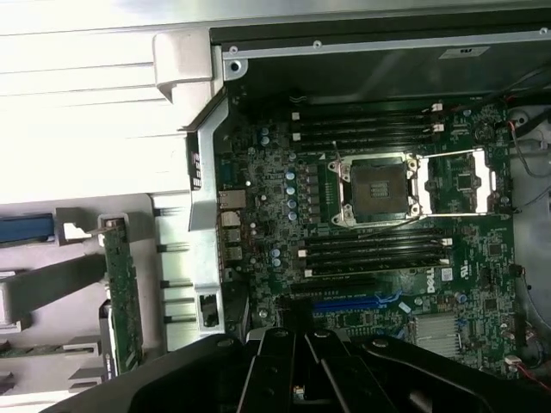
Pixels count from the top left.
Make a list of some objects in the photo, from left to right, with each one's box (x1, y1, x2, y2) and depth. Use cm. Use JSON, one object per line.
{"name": "blue plastic part", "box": [0, 214, 54, 243], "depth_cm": 30.1}
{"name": "green RAM module", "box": [103, 219, 143, 377], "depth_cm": 30.7}
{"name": "green computer motherboard", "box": [215, 98, 515, 375], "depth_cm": 35.3}
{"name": "blue plastic part", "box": [220, 163, 233, 183], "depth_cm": 34.2}
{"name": "blue plastic part", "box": [313, 290, 402, 313], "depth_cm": 34.7}
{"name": "silver metal heatsink", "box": [415, 313, 461, 358], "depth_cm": 35.0}

